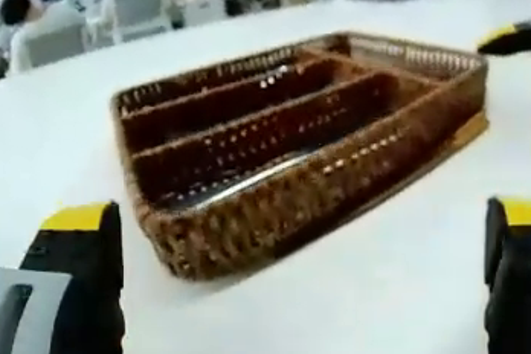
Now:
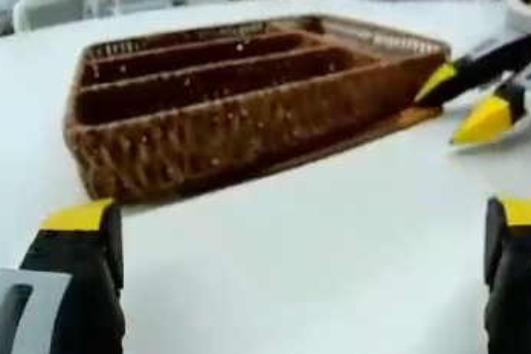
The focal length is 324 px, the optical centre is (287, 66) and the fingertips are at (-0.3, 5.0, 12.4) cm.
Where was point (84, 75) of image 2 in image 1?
[126, 133]
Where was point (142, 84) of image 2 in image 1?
[195, 137]
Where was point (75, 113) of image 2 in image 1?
[139, 189]
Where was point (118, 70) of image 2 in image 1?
[159, 123]
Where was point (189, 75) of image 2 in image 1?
[247, 125]
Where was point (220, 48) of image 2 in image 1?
[258, 83]
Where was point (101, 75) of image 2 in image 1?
[142, 130]
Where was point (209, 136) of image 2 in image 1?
[296, 196]
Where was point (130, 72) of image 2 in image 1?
[173, 123]
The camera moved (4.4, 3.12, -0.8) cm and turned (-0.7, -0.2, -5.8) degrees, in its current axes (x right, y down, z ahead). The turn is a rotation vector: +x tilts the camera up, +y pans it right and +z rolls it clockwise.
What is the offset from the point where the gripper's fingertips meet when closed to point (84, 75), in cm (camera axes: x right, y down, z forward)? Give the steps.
Match in image 1: (126, 133)
Lens distortion: too large to triangulate
Depth ≈ 25.3 cm
Right of the camera ≈ -18.5 cm
Down from the camera ≈ 0.8 cm
Offset = (right, down, depth) − fingertips = (-18.5, 0.8, 25.3) − (-0.3, 5.0, 12.4) = (-18.2, -4.2, 12.9) cm
Between the fingers? no
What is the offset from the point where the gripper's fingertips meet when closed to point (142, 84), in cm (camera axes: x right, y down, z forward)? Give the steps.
Match in image 1: (195, 137)
Lens distortion: too large to triangulate
Depth ≈ 23.4 cm
Right of the camera ≈ -11.3 cm
Down from the camera ≈ 1.4 cm
Offset = (right, down, depth) − fingertips = (-11.3, 1.4, 23.4) − (-0.3, 5.0, 12.4) = (-11.0, -3.6, 11.0) cm
Between the fingers? no
